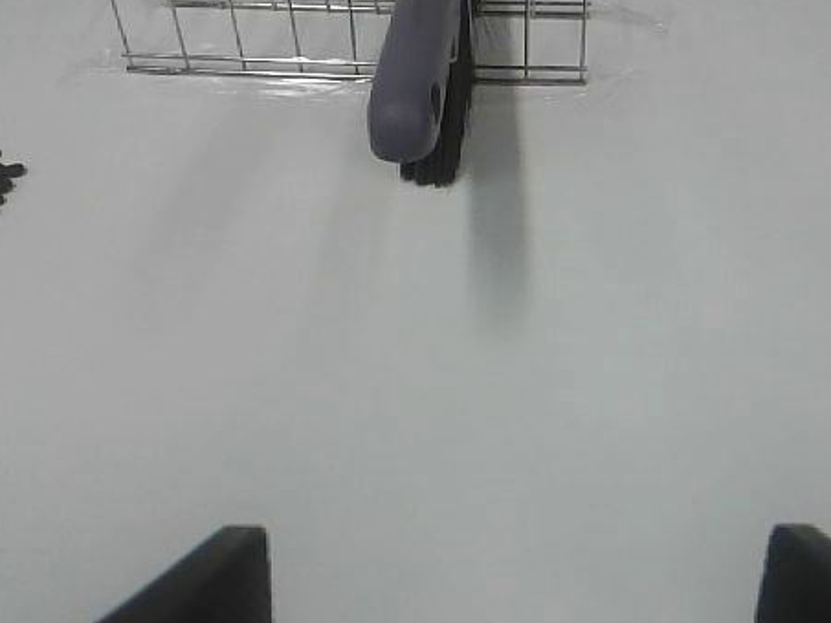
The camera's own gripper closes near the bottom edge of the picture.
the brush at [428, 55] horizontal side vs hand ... left
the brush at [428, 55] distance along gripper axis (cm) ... 30.4
